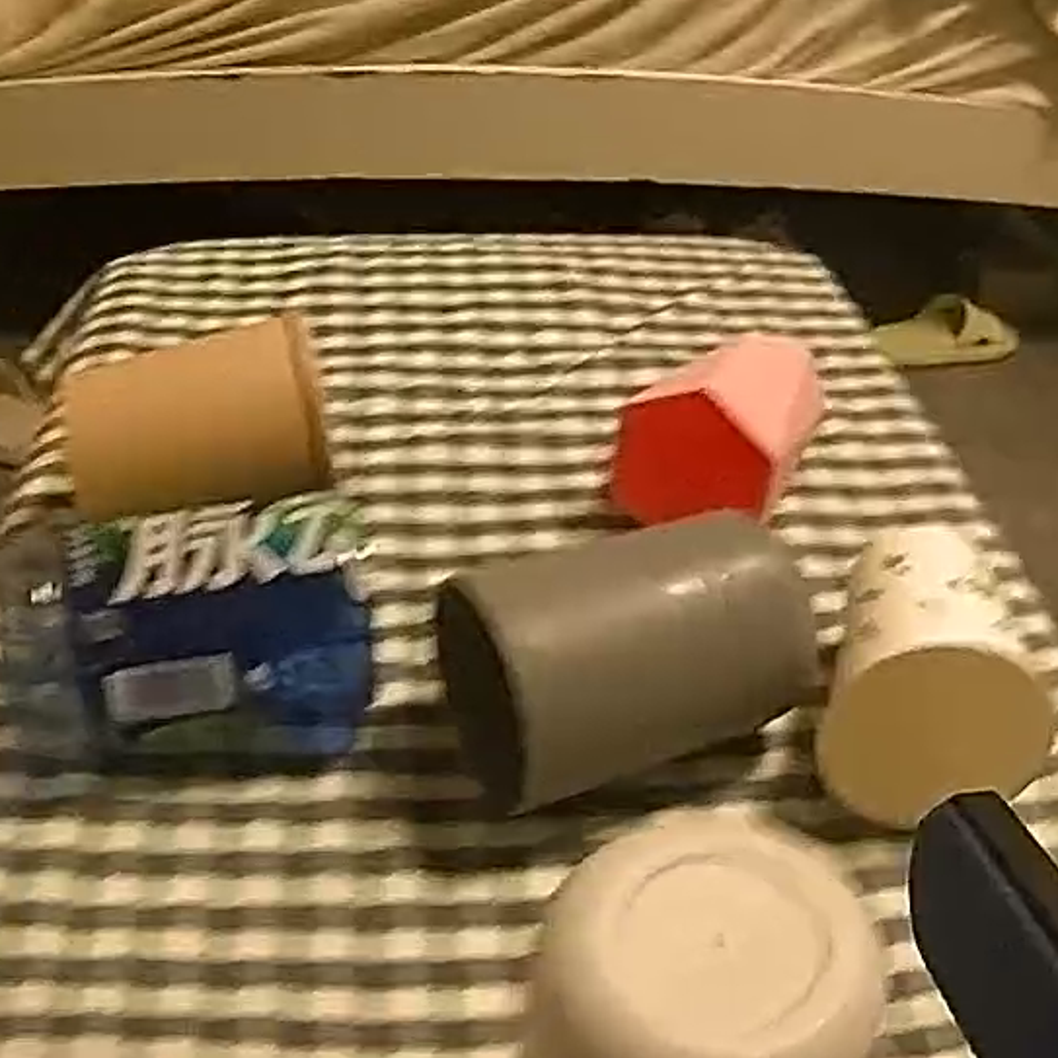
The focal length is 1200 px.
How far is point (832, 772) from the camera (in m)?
0.334
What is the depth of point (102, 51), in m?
1.290
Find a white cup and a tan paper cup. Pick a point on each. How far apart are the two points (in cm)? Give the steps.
White cup: at (938, 712), depth ~ 31.6 cm
Tan paper cup: at (213, 421), depth ~ 38.5 cm
Offset across the image ~ 23.1 cm
Depth offset = 38.5 - 31.6 = 6.9 cm
Straight-line distance = sqrt(offset across the image**2 + depth offset**2) = sqrt(23.1**2 + 6.9**2) = 24.1 cm
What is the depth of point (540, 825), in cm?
34.1
